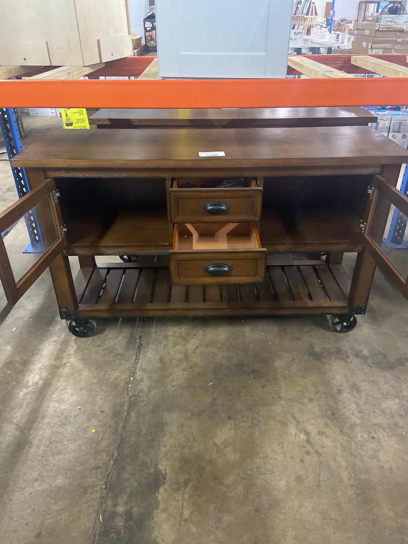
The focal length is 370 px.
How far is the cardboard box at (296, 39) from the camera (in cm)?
507.8
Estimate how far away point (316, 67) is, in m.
1.37
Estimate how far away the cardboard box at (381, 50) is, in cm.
292.1
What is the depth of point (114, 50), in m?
1.56
